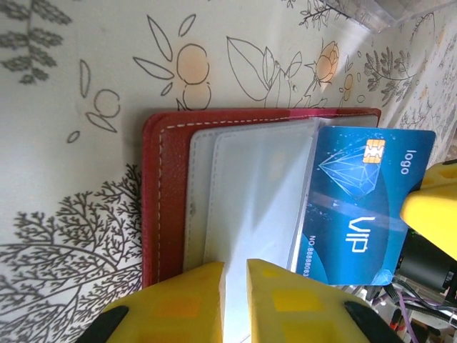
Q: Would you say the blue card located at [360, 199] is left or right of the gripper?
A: Right
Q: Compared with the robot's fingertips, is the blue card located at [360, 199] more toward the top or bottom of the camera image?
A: Top
